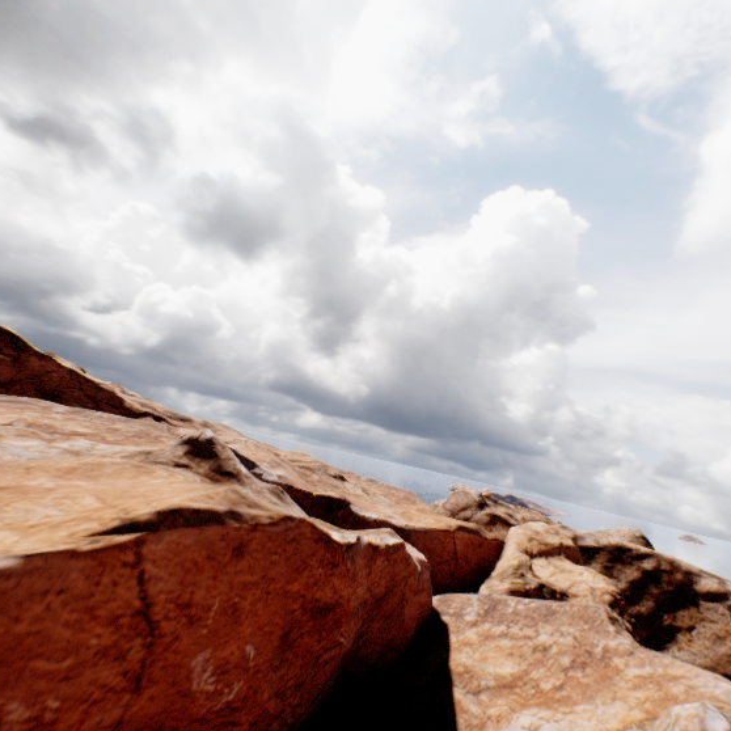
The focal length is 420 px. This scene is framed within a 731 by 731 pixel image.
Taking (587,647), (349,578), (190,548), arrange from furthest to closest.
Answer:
(587,647)
(349,578)
(190,548)

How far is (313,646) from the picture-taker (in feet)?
45.5

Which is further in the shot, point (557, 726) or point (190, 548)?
point (557, 726)

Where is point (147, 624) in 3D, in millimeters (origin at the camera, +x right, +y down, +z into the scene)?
(-4315, 5144, 8215)

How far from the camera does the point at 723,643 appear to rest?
3451 centimetres

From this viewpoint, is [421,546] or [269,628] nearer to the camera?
[269,628]

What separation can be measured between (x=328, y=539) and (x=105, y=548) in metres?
7.12

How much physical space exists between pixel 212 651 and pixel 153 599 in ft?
7.83

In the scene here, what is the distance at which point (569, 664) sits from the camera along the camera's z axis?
18.1 metres

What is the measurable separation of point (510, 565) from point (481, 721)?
59.1 ft

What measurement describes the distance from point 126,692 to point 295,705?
25.5 feet

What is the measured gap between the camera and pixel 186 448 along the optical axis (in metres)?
26.3

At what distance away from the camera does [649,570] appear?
4030 centimetres

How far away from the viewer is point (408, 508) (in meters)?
41.1

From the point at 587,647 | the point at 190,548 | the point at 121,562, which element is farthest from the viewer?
the point at 587,647

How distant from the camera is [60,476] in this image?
1124 centimetres

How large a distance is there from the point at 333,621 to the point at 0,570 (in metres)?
10.6

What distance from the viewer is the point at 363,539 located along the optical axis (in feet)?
53.5

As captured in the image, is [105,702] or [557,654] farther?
[557,654]

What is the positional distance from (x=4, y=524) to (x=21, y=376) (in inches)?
1781

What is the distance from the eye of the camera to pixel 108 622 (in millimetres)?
7652

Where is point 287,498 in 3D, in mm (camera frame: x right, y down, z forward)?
(-5347, 9198, 28539)

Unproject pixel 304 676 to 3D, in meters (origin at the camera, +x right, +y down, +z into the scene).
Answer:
(-2.04, 10.43, 13.90)
